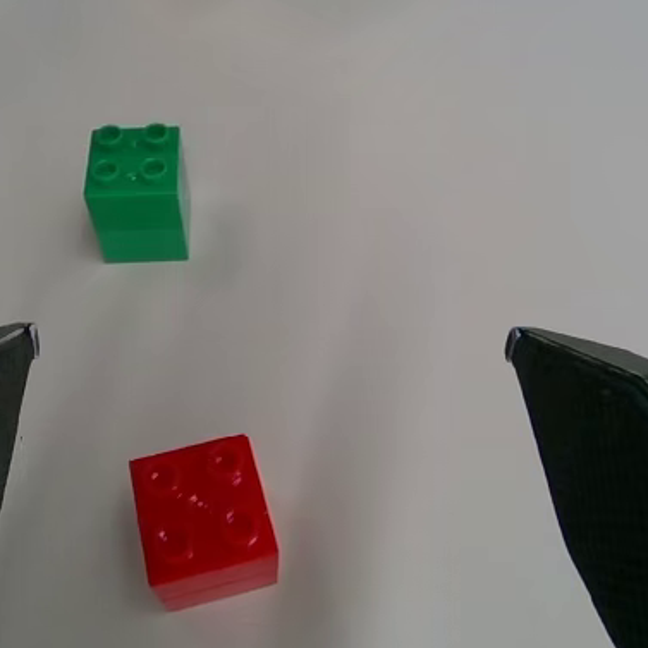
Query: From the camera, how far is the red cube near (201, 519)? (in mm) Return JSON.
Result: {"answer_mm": 159}
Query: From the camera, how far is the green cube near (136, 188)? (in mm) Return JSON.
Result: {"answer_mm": 214}
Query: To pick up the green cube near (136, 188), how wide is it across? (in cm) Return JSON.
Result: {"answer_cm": 3.1}
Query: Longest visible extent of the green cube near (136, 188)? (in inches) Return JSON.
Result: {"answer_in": 1.8}
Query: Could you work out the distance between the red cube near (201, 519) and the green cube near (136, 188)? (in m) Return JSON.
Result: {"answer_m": 0.105}
